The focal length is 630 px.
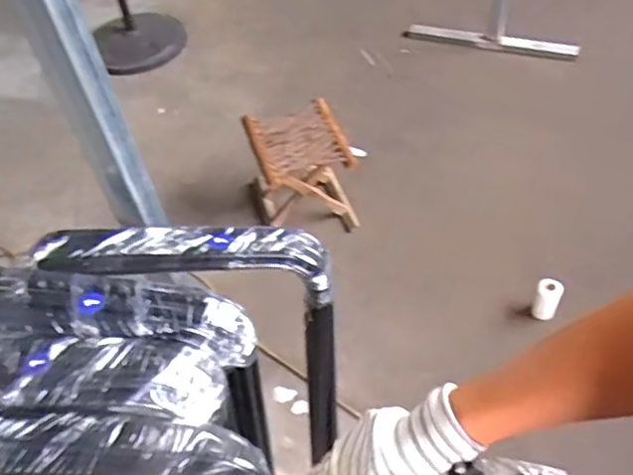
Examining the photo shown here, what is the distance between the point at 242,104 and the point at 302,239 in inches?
68.22

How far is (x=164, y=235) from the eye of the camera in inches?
26.97

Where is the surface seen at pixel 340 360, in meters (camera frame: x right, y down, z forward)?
(0.056, 0.290, 1.497)

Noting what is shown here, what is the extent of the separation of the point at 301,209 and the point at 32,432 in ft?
4.362

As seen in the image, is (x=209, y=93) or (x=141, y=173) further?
(x=209, y=93)

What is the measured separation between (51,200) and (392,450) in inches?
68.02

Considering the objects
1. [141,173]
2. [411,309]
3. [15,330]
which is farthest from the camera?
[411,309]

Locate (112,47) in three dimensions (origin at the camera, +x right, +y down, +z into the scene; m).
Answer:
(-0.750, -0.700, 2.334)

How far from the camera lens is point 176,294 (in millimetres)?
600

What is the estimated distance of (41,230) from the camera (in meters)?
1.817

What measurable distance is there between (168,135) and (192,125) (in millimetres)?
92

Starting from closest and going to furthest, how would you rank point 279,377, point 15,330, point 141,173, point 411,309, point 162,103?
point 15,330 < point 141,173 < point 279,377 < point 411,309 < point 162,103

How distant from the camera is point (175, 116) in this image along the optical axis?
2261mm

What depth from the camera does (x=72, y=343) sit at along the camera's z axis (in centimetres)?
57.4

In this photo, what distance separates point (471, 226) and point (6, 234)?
1.542m

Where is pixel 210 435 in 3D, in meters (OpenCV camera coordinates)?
(-0.089, 0.166, 0.531)

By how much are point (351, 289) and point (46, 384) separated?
1.178 metres

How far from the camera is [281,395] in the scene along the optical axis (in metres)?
1.463

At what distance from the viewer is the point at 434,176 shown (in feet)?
7.115

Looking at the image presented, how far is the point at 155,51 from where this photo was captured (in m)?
2.448

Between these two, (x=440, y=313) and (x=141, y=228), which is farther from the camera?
(x=440, y=313)

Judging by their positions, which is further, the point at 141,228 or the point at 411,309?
the point at 411,309

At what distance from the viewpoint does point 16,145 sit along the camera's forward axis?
6.994ft
